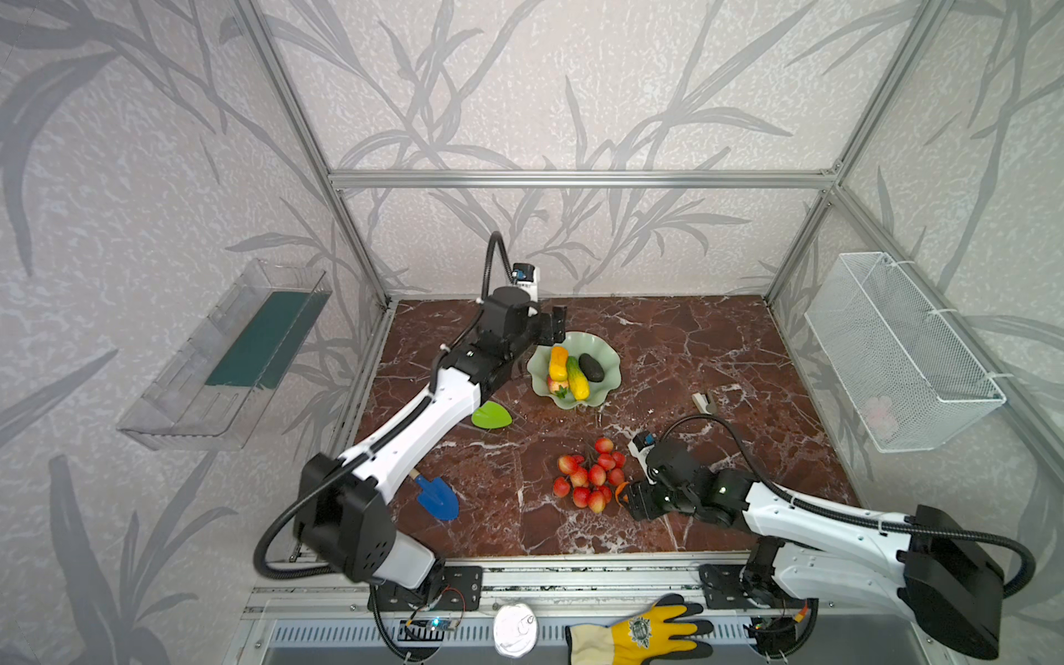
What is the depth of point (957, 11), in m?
0.700
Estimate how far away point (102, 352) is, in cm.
51.1
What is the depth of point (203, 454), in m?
0.655
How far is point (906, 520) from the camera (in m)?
0.460
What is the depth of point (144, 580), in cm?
56.2
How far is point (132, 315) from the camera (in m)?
0.545
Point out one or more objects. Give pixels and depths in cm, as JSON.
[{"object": "yellow black work glove", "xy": [660, 634], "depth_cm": 69.3}, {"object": "white wire mesh basket", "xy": [895, 386], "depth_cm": 80.2}, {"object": "white round tape roll", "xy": [515, 624], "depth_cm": 67.2}, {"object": "blue toy shovel", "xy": [436, 494], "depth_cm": 86.0}]
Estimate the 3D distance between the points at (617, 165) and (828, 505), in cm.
79.2
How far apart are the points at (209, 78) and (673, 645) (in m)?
1.202
